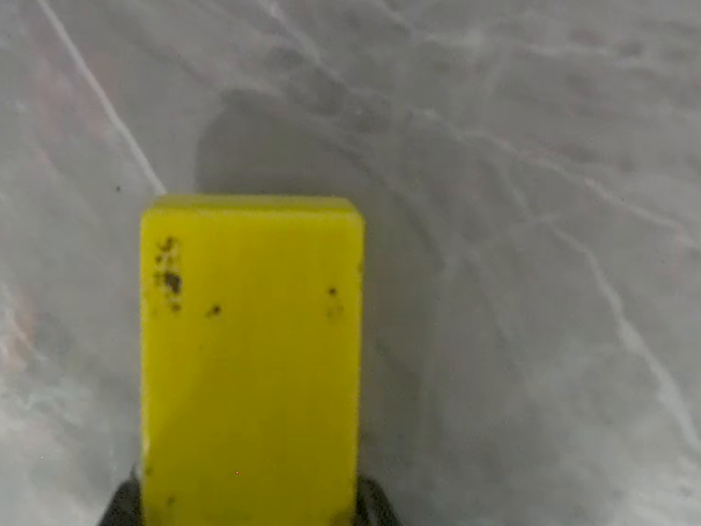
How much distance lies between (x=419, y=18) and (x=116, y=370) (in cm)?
7.2

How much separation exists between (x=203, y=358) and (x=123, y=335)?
33 millimetres

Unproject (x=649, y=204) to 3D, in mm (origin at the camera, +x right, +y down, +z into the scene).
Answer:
(38, -8, 88)

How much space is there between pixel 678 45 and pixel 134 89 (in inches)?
2.98

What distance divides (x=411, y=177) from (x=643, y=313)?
0.112ft

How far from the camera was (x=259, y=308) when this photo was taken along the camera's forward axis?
0.076 meters

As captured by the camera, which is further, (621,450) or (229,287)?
(621,450)

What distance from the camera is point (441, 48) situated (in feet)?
0.282

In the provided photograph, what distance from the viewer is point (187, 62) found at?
0.090 metres

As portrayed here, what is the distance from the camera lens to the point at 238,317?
7.6 cm

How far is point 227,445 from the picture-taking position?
7.9cm

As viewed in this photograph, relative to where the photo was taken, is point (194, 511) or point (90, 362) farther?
point (90, 362)

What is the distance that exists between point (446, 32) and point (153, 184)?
0.161ft

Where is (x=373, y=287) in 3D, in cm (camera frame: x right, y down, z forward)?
(0.3, 0.3, 9.5)

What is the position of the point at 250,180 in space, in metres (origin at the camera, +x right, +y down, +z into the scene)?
(-0.016, -0.012, 0.093)

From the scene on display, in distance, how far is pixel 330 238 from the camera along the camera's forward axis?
0.245ft

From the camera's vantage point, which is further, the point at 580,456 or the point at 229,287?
the point at 580,456

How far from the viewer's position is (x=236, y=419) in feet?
0.257

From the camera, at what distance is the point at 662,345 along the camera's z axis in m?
0.092

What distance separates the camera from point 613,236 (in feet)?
0.292

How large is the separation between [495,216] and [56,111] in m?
0.070
